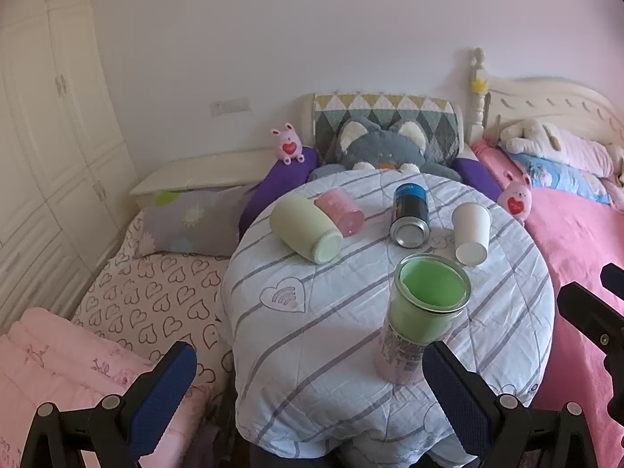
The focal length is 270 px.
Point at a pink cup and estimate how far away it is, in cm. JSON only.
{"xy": [336, 204], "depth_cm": 44.0}
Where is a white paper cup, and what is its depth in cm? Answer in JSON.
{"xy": [469, 218], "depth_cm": 37.3}
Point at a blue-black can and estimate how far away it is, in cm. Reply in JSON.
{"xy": [410, 228], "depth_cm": 39.4}
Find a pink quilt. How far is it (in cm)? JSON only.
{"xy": [100, 366], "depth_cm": 55.9}
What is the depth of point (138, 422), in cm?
6.0
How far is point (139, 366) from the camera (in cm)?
59.5
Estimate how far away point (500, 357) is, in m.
0.259
